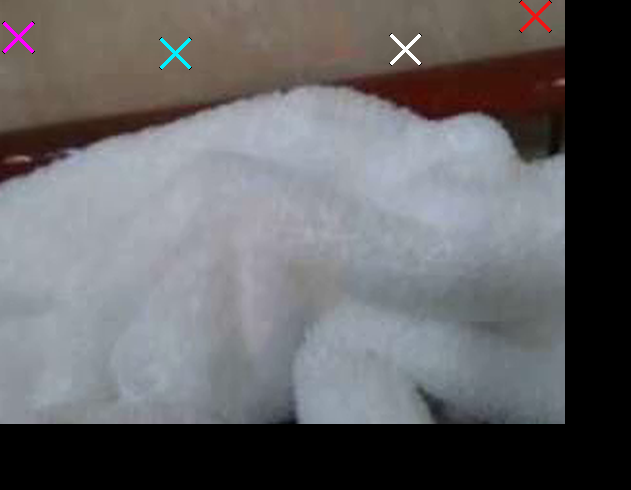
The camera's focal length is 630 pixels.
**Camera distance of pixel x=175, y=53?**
8.4 inches.

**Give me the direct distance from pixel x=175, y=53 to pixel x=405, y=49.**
3.0 inches.

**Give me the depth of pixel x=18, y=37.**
8.3 inches.

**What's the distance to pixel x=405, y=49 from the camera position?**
8.1 inches.

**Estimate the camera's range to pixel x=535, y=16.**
7.7 inches.

